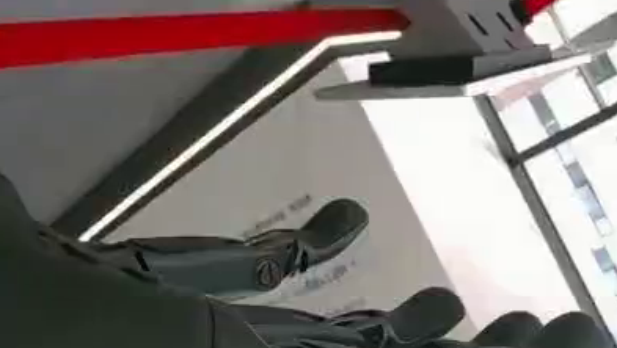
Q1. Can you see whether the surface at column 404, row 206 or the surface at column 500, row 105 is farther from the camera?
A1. The surface at column 500, row 105

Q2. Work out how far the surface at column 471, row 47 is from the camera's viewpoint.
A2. 3.6 feet

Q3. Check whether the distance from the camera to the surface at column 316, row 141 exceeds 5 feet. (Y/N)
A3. Y

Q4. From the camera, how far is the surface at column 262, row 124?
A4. 11.9 feet

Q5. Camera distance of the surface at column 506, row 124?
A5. 12.7 feet

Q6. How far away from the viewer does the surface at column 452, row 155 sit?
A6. 11.6 feet

